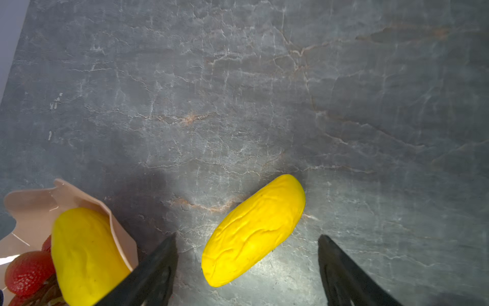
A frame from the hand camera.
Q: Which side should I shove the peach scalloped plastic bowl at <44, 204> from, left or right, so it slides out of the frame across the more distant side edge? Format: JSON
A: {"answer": "left"}
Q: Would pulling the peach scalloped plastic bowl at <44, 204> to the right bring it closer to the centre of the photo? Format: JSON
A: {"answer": "yes"}
